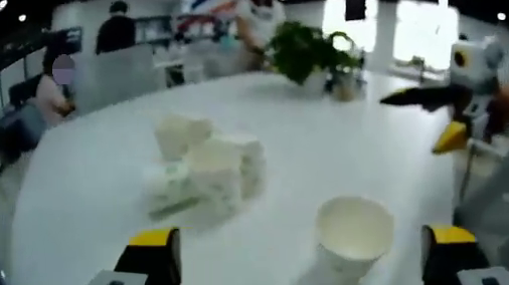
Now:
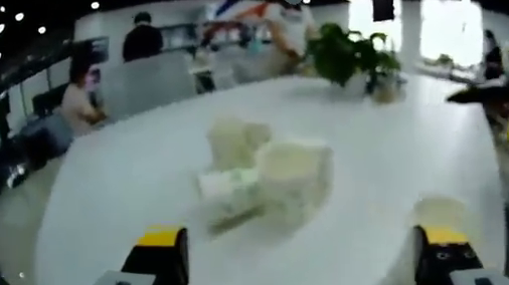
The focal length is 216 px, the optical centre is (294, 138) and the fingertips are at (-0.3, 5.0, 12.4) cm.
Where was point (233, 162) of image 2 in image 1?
[177, 156]
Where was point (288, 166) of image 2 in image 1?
[212, 161]
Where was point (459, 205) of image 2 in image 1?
[378, 207]
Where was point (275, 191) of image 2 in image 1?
[201, 184]
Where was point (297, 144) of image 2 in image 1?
[226, 140]
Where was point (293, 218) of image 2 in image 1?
[221, 210]
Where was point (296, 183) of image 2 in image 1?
[219, 177]
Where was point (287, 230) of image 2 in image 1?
[215, 221]
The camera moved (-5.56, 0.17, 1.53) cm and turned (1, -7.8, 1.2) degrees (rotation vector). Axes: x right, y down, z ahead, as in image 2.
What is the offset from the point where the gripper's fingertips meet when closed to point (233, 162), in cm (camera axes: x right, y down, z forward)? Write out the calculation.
Same point in image 1: (177, 156)
Lens distortion: too large to triangulate
Estimated depth ≈ 35.6 cm
Right of the camera ≈ -10.3 cm
Down from the camera ≈ 4.0 cm
Offset = (right, down, depth) - fingertips = (-10.3, 4.0, 35.6) - (-0.3, 5.0, 12.4) = (-10.0, -1.0, 23.2) cm
Between the fingers? no
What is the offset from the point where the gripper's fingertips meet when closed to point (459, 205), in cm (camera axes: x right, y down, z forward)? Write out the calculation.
Same point in image 1: (378, 207)
Lens distortion: too large to triangulate
Estimated depth ≈ 15.4 cm
Right of the camera ≈ 15.8 cm
Down from the camera ≈ 6.4 cm
Offset = (right, down, depth) - fingertips = (15.8, 6.4, 15.4) - (-0.3, 5.0, 12.4) = (16.1, 1.4, 3.0) cm
Between the fingers? no
